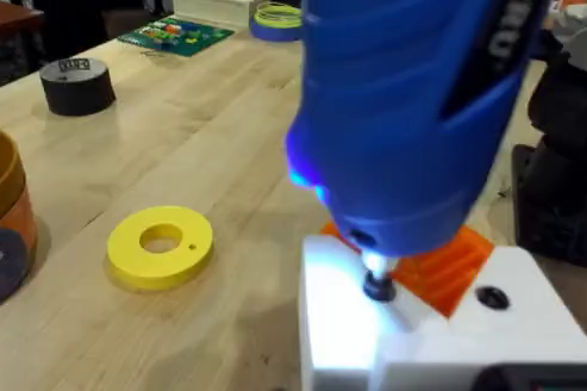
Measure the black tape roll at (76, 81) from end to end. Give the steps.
Physical span ≈ 8.2 cm
Edges: (45, 94), (109, 78)
Apparent span = sqrt((109 - 45)^2 + (94 - 78)^2) = 66 px
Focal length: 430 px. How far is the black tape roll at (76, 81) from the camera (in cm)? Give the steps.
Depth = focal length * physical span / apparent span = 430 * 8.2 / 66 = 53.4 cm
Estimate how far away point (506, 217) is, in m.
0.45
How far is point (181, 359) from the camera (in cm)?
30.2
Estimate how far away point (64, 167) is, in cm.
47.7
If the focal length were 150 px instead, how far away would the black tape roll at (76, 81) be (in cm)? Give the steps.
Depth = focal length * physical span / apparent span = 150 * 8.2 / 66 = 18.6 cm
